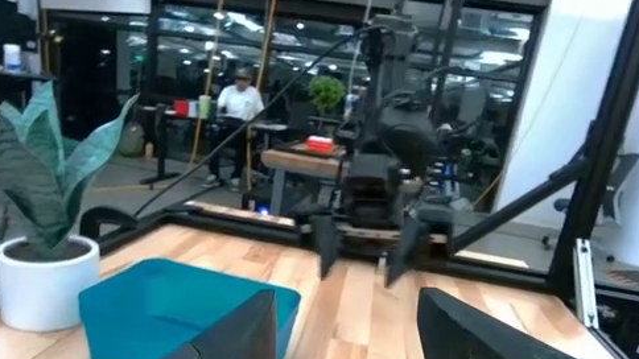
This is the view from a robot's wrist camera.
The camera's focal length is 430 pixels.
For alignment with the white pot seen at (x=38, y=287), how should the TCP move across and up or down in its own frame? left 0.282 meters and down 0.137 meters
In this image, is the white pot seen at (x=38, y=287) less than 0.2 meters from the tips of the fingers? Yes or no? no
